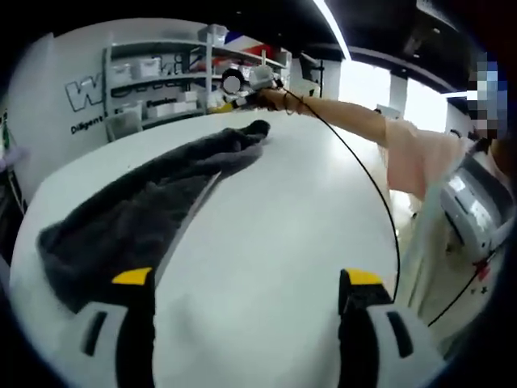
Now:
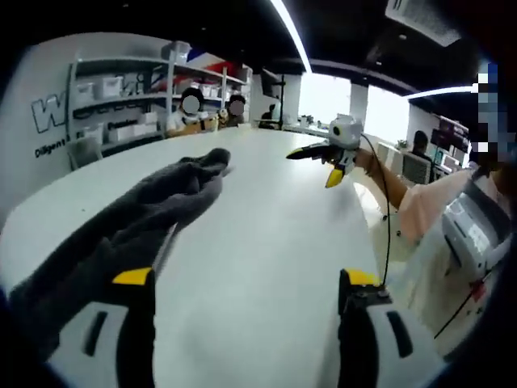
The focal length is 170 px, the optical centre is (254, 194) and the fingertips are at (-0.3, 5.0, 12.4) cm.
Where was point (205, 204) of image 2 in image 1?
[246, 162]
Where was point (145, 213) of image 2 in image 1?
[190, 166]
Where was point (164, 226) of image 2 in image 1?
[209, 174]
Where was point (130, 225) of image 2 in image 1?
[175, 174]
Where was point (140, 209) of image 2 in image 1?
[186, 163]
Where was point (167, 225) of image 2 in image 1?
[211, 172]
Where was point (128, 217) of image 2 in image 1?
[174, 168]
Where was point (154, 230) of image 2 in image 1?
[200, 175]
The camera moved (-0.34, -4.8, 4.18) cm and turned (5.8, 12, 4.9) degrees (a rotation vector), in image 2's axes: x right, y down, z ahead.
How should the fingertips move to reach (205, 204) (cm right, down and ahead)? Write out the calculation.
In image 1: (246, 162)
Lens distortion: small
Corrected for the turn = (246, 162) rotated by (-5.8, -12, -4.9) degrees = (208, 181)
Shift in y = 181 - 204 = -23 px
Pixels from centre = 181 - 194 = -13 px
Depth = (focal length * move down - pixels from centre * move ahead) / shift = (170 * (-4.8) - (-13) * 4.18) / (-23) = (-816 - (-54.34)) / (-23) = -761.66 / (-23) = 33.1 cm
Right of the camera ~ -9.7 cm
Down from the camera ~ 1.9 cm
Offset = (right, down, depth) - fingertips = (-9.7, 1.9, 33.1) - (-0.3, 5.0, 12.4) = (-9.4, -3.1, 20.7) cm
If I closed now, would that point be between the fingertips? no
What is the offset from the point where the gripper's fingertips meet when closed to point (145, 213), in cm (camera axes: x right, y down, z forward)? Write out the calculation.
In image 1: (190, 166)
Lens distortion: too large to triangulate
Depth by eye ~ 26.2 cm
Right of the camera ~ -19.8 cm
Down from the camera ~ 3.5 cm
Offset = (right, down, depth) - fingertips = (-19.8, 3.5, 26.2) - (-0.3, 5.0, 12.4) = (-19.5, -1.5, 13.8) cm
If I closed now, would that point be between the fingertips? no
